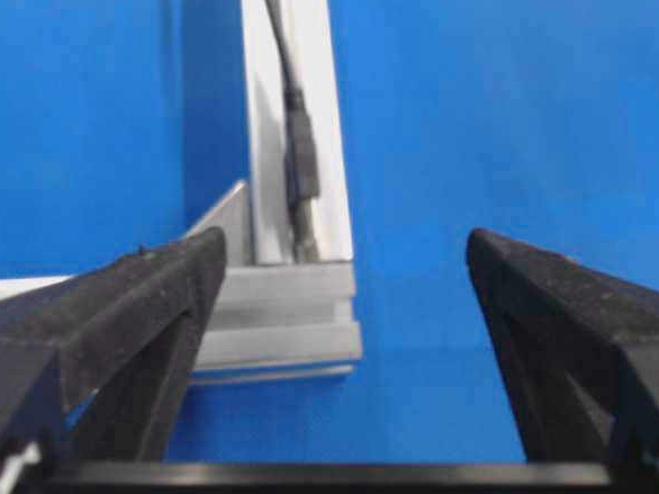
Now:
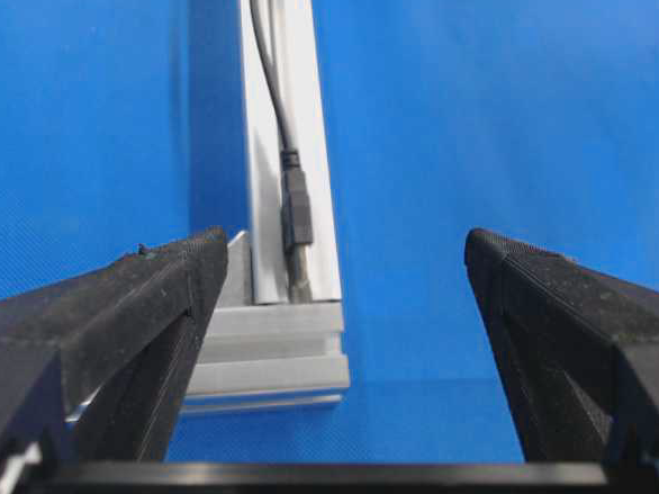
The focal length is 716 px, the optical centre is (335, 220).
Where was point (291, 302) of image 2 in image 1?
[297, 262]
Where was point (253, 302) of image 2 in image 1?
[254, 262]
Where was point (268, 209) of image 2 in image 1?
[269, 156]
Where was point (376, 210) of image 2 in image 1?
[389, 158]
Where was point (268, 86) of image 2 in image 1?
[268, 16]
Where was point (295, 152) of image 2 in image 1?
[299, 93]
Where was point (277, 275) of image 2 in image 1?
[280, 231]
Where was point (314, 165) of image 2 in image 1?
[321, 108]
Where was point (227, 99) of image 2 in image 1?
[223, 32]
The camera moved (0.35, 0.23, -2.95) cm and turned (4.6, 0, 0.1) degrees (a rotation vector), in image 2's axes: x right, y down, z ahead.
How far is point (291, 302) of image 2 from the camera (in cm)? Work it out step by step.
In image 1: (297, 262)
Lens distortion: small
Corrected for the turn = (297, 262) rotated by (-4.6, 0, -0.1) degrees = (297, 320)
Parallax in y = 320 - 302 = 18 px
Pixels from centre = 320 - 220 = 100 px
Depth = (focal length × move down - pixels from centre × move ahead) / parallax = (716 × 0.23 - 100 × (-2.95)) / 18 = (164.68 - (-295)) / 18 = 459.68 / 18 = 25.5 cm
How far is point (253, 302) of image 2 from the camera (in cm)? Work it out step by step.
In image 1: (254, 262)
Lens distortion: small
Corrected for the turn = (254, 262) rotated by (-4.6, 0, -0.1) degrees = (253, 320)
Parallax in y = 320 - 302 = 18 px
Pixels from centre = 320 - 220 = 100 px
Depth = (focal length × move down - pixels from centre × move ahead) / parallax = (716 × 0.23 - 100 × (-2.95)) / 18 = (164.68 - (-295)) / 18 = 459.68 / 18 = 25.5 cm
